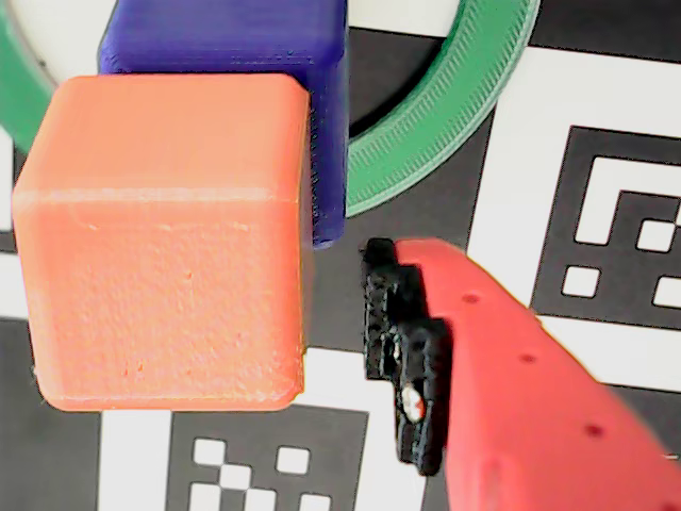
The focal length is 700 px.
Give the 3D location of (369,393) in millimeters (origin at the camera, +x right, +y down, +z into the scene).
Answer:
(1, 26, 127)

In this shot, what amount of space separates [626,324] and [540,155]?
0.036 metres

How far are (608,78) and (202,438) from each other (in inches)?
3.77

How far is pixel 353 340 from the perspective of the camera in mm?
122

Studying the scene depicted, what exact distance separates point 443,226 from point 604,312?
1.32 inches

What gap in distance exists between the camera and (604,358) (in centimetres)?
12.4

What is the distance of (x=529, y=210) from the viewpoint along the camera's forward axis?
112mm

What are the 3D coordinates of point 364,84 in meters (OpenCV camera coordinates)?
(0.000, -0.024, 0.102)

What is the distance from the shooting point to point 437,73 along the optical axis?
0.100m

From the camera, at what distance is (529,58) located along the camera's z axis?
0.101m

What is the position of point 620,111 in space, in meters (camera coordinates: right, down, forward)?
(0.039, -0.021, 0.105)

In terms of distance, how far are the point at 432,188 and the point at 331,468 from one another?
60 mm

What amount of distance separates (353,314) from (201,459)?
1.74 inches

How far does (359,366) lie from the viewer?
0.410 feet

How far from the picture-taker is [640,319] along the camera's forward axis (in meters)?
0.121

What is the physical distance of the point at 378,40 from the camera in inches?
3.92

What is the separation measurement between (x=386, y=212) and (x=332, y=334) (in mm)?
25

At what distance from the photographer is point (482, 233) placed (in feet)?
0.372
